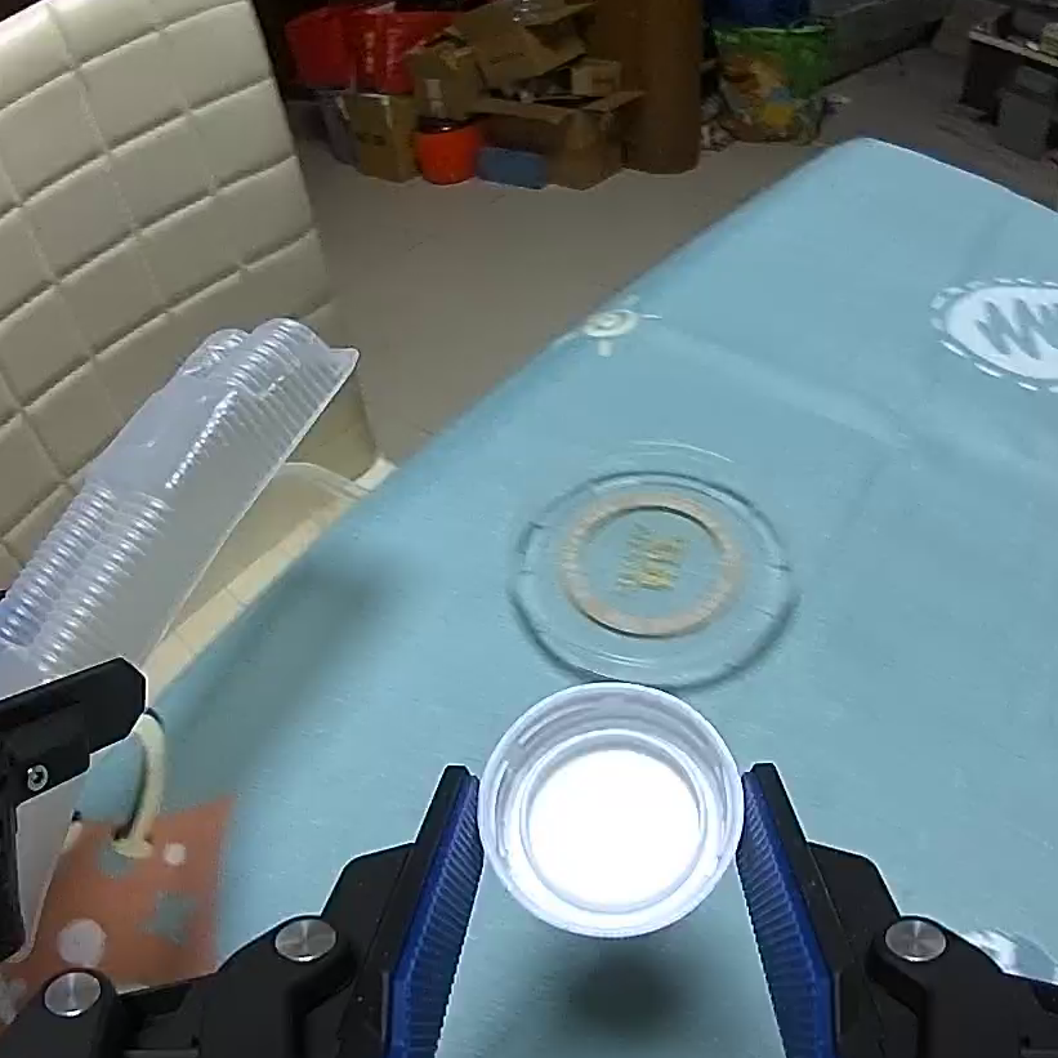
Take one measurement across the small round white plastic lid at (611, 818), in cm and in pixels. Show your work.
True size ≈ 4.0 cm
Opposite edges: (611, 683), (611, 937)
Size in pixels = 937 - 683 = 254 px
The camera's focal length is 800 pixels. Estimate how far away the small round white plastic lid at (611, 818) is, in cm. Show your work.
Depth = focal length × true size / size in pixels = 800 × 4.0 / 254 = 12.6 cm
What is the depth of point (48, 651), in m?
0.14
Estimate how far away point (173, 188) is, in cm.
42.5
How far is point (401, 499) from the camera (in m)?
0.28
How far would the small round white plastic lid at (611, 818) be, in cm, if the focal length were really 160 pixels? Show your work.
Depth = focal length × true size / size in pixels = 160 × 4.0 / 254 = 2.5 cm
